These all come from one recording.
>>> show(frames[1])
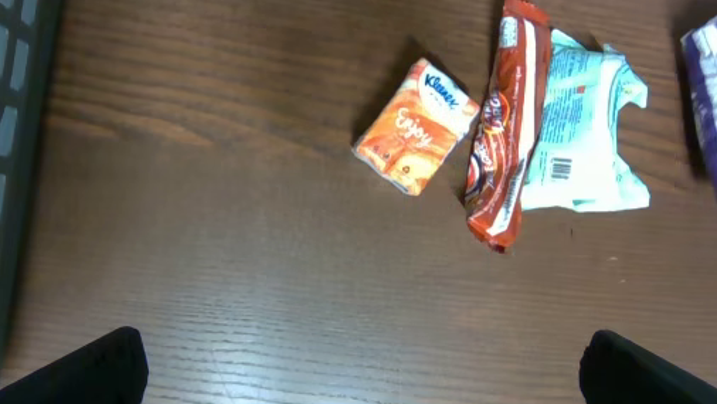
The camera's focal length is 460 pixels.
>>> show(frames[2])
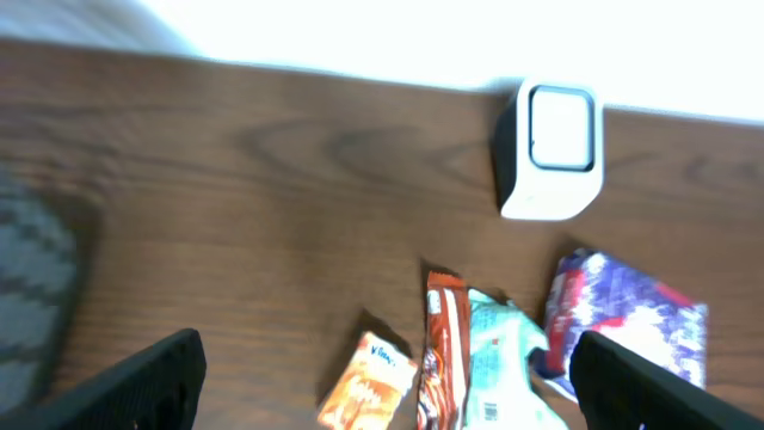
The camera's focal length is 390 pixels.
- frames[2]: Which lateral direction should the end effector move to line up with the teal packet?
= right
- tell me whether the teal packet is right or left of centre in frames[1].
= right
